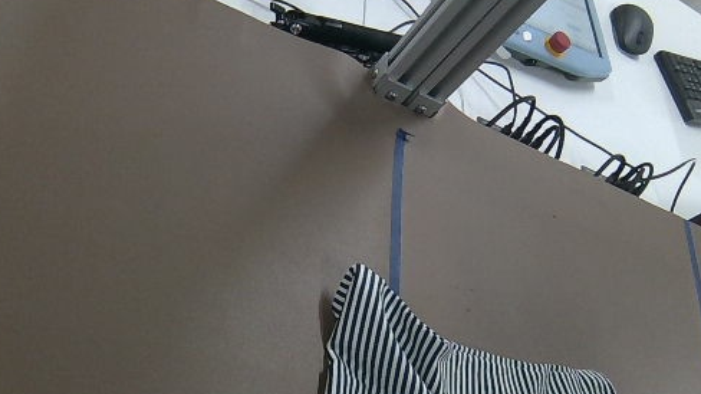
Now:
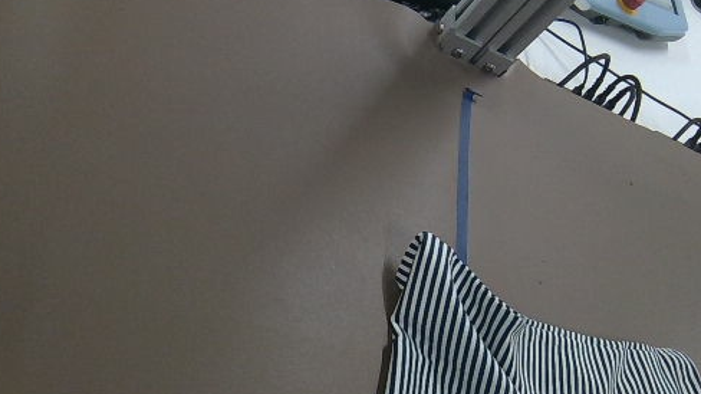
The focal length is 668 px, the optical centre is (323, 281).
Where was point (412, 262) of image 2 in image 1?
[347, 292]
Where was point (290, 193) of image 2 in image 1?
[232, 228]
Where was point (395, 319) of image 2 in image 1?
[331, 346]
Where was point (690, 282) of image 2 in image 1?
[608, 308]
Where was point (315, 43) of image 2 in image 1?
[256, 87]
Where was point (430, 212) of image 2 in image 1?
[364, 244]
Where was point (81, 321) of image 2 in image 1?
[27, 352]
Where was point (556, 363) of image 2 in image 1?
[482, 385]
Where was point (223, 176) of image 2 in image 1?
[167, 212]
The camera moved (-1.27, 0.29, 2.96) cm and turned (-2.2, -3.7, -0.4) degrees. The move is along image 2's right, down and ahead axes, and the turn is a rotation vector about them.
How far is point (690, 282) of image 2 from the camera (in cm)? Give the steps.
In image 1: (608, 308)
Lens distortion: small
Corrected for the turn = (608, 308) rotated by (2.2, 3.7, 0.4) degrees = (660, 285)
Parallax in x = 660 − 690 = -30 px
Pixels from centre = 660 − 323 = 337 px
Depth = (focal length × move right − pixels from centre × move ahead) / parallax = (668 × (-1.27) − 337 × 2.96) / (-30) = (-848.36 − 997.52) / (-30) = -1845.88 / (-30) = 61.5 cm
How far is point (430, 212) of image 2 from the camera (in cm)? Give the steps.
In image 1: (364, 244)
Lens distortion: small
Corrected for the turn = (364, 244) rotated by (2.2, 3.7, 0.4) degrees = (408, 218)
Parallax in x = 408 − 430 = -22 px
Pixels from centre = 408 − 323 = 85 px
Depth = (focal length × move right − pixels from centre × move ahead) / parallax = (668 × (-1.27) − 85 × 2.96) / (-22) = (-848.36 − 251.6) / (-22) = -1099.96 / (-22) = 50.0 cm
